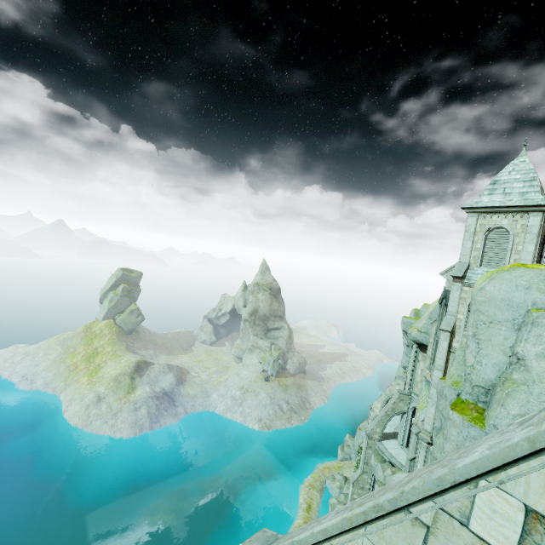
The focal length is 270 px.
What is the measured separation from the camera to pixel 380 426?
3331cm

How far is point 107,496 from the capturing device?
41219mm

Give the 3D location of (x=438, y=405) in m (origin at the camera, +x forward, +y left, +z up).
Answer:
(8.91, -5.45, -4.36)

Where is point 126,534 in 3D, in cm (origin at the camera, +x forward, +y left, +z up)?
(3900, 2090, -3748)

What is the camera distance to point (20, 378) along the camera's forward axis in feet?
201

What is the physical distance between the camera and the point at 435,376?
80.4ft

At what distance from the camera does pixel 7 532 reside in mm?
37500

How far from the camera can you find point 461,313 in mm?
23703

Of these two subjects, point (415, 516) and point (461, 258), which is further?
point (461, 258)

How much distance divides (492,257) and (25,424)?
79.6 metres

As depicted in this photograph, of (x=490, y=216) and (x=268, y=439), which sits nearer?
(x=490, y=216)

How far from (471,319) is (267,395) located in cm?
5989

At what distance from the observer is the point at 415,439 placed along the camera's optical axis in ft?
85.3

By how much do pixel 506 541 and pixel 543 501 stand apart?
0.70 m

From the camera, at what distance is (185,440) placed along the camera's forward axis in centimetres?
5159

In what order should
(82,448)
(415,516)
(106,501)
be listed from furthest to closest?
(82,448) → (106,501) → (415,516)

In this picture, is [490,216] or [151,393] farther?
[151,393]

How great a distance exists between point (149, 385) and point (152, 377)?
2.34 m

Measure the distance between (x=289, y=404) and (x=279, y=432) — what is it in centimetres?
662

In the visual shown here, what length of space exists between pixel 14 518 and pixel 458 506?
61649 millimetres

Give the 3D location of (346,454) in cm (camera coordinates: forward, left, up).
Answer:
(4972, -1344, -3317)

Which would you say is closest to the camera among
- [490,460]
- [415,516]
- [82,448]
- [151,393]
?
[490,460]

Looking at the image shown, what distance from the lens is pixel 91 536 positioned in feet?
125
